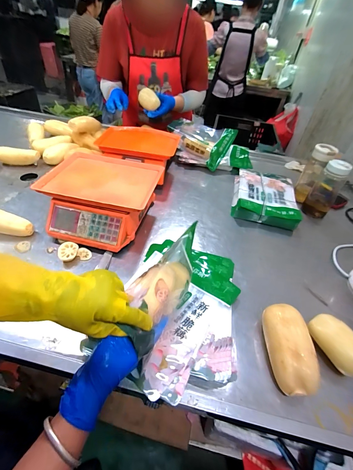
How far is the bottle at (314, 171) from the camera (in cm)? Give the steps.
Endpoints: (336, 147), (295, 200)
Real size ≈ 23.8 cm
Apparent size = sqrt((336 - 295)^2 + (200 - 147)^2) = 67 px
Focal length ≈ 230 px
Distance from the camera = focal length * real size / apparent size = 230 * 23.8 / 67 = 81.7 cm
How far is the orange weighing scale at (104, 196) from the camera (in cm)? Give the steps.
Endpoints: (31, 186), (147, 211)
Real size ≈ 35.3 cm
Apparent size = sqrt((147 - 31)^2 + (211 - 186)^2) = 119 px
Distance from the camera = focal length * real size / apparent size = 230 * 35.3 / 119 = 68.2 cm
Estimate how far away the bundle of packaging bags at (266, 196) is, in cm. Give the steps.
Endpoints: (232, 200), (302, 216)
Real size ≈ 26.7 cm
Apparent size = sqrt((302 - 232)^2 + (216 - 200)^2) = 72 px
Distance from the camera = focal length * real size / apparent size = 230 * 26.7 / 72 = 85.3 cm
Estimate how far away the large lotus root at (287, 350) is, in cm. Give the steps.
Endpoints: (279, 303), (302, 396)
Real size ≈ 18.3 cm
Apparent size = sqrt((302 - 279)^2 + (396 - 303)^2) = 96 px
Distance from the camera = focal length * real size / apparent size = 230 * 18.3 / 96 = 43.8 cm
